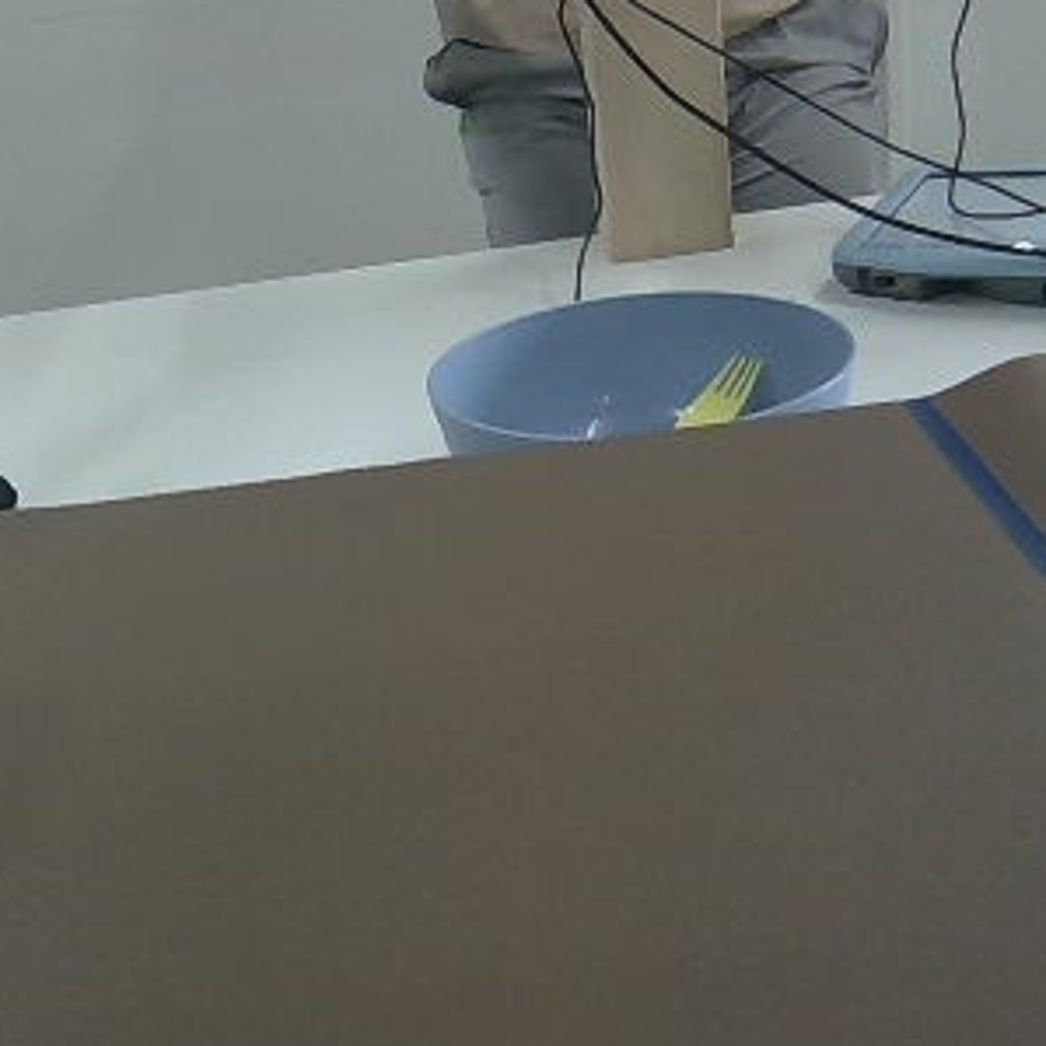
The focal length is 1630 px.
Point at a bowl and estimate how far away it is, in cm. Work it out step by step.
Position in the image: (592, 369)
Edge pixels: (428, 391), (851, 336)
Size in the image = √((851 - 428)² + (391 - 336)²) = 427 px
Real size ≈ 19.7 cm
Distance from the camera = focal length · real size / size in the image = 1630 · 19.7 / 427 = 75.2 cm
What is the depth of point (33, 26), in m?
2.397
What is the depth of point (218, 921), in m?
0.413
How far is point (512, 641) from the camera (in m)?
0.521
